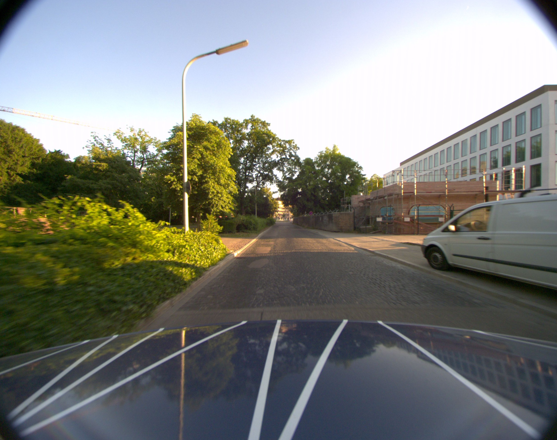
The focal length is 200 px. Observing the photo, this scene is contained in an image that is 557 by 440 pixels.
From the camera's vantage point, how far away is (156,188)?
39165mm

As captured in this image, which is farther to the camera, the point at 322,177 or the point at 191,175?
the point at 322,177

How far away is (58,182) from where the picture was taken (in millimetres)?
27962

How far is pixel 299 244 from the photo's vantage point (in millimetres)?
12590

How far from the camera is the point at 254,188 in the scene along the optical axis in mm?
36469

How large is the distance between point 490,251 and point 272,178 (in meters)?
39.5

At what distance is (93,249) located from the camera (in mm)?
4447

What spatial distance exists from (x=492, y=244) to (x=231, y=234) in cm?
1861

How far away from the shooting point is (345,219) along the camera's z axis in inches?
818

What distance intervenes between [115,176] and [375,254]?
108 feet

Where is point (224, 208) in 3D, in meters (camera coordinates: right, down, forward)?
(-5.45, -1.40, 19.36)

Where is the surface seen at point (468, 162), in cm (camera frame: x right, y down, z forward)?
(3463, -1102, 3587)

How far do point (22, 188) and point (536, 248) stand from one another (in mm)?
43214

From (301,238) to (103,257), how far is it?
13357 millimetres

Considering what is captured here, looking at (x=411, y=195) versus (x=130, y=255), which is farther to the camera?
(x=411, y=195)

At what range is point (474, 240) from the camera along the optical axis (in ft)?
14.5

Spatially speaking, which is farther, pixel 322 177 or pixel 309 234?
pixel 322 177

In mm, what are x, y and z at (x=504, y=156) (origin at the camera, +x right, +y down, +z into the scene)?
(34569, -10109, 30056)

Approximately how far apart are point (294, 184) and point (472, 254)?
3825cm

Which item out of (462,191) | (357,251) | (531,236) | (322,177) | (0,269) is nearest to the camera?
(0,269)

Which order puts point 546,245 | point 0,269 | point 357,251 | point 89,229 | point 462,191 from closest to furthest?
point 0,269 → point 546,245 → point 89,229 → point 357,251 → point 462,191

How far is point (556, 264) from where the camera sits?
3116 millimetres

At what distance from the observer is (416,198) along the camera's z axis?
17658 millimetres
